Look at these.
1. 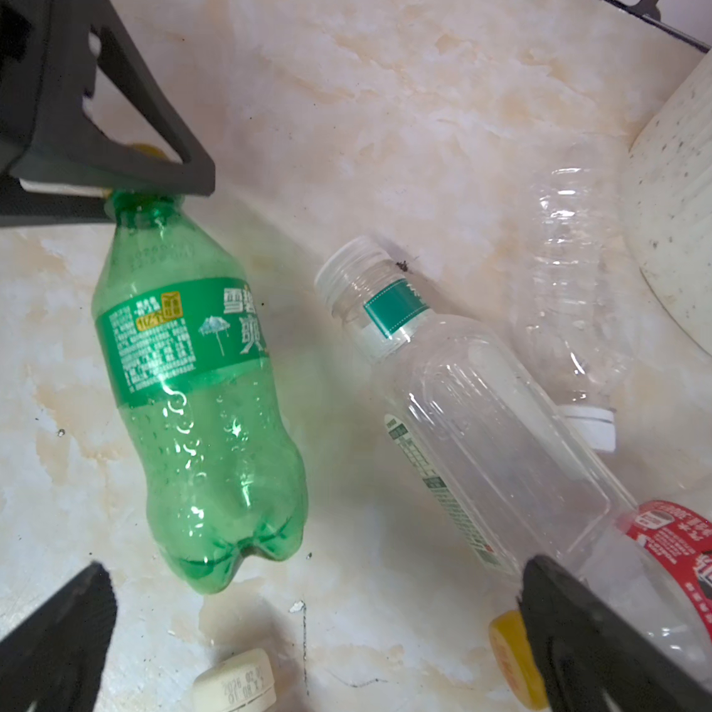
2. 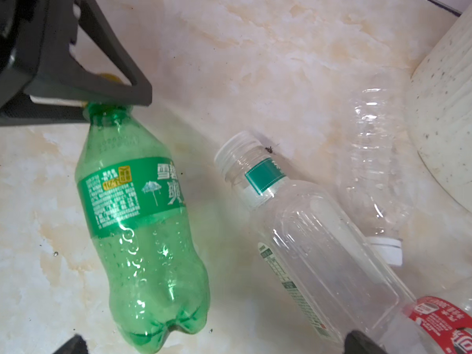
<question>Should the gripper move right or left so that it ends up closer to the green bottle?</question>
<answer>left</answer>
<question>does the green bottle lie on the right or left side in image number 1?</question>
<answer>left</answer>
